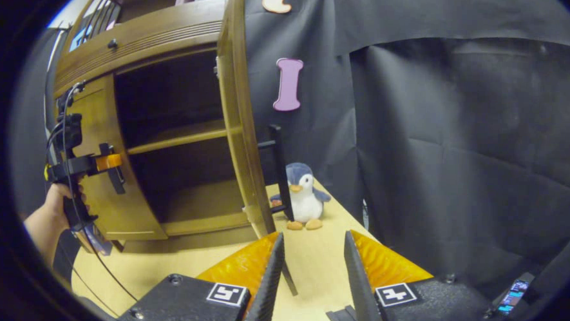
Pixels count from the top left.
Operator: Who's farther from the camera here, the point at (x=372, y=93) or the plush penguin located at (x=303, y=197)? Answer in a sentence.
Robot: I think the point at (x=372, y=93).
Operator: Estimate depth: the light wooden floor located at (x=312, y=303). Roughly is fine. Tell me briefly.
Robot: About 0.36 m.
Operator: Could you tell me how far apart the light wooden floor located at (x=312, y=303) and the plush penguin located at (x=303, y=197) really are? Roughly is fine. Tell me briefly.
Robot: ~0.34 m
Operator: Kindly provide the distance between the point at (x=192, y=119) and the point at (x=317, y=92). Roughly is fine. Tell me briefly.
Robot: Looks like 0.67 m.
